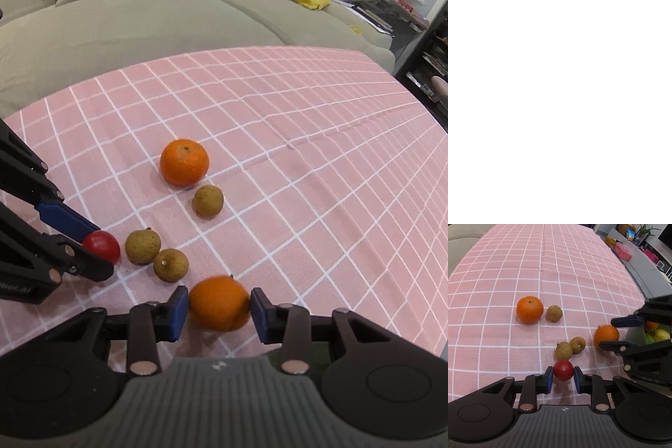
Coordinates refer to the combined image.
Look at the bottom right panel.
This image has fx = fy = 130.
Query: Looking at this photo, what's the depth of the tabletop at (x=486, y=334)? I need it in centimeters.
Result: 17.9 cm
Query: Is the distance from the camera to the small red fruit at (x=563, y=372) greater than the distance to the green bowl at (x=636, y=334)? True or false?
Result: false
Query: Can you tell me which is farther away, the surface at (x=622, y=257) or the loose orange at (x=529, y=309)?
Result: the surface at (x=622, y=257)
